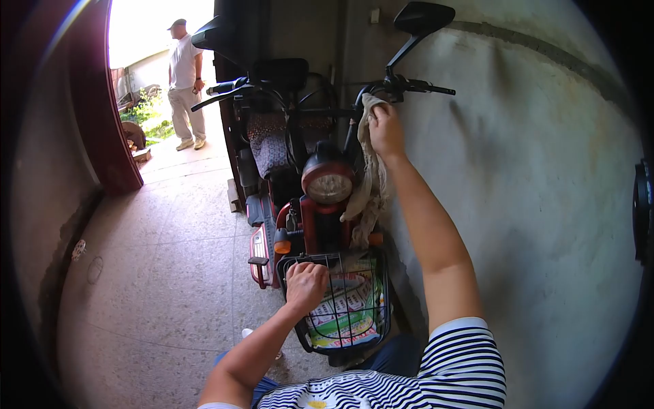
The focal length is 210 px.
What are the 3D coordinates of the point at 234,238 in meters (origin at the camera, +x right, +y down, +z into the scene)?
(-0.612, 0.171, 1.250)

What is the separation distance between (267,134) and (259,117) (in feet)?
0.78

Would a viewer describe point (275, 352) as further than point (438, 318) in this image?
Yes

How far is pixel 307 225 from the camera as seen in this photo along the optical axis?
0.52 m

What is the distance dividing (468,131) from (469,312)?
0.45 m

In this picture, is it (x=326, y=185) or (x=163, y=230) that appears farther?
(x=163, y=230)

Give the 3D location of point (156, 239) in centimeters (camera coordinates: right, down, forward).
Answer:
(-129.6, 20.9, 116.4)

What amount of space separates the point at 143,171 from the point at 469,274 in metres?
3.00

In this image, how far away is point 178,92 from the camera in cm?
163.1

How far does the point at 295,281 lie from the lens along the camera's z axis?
412 mm

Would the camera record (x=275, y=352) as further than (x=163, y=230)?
No

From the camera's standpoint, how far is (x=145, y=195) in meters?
1.47

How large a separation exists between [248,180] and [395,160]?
1.10 metres

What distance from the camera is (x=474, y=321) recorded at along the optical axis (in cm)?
17.6

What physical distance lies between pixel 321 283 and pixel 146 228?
1.70 m

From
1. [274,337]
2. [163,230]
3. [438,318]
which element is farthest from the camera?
[163,230]

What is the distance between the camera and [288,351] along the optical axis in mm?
822

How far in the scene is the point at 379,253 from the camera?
0.54m

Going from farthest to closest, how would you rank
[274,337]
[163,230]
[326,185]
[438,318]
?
1. [163,230]
2. [326,185]
3. [274,337]
4. [438,318]

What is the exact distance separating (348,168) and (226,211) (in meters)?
1.27

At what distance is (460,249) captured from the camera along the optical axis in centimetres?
25.7

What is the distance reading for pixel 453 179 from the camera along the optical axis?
20.43 inches

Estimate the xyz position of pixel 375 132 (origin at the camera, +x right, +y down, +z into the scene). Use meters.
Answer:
(0.083, -0.141, 0.351)
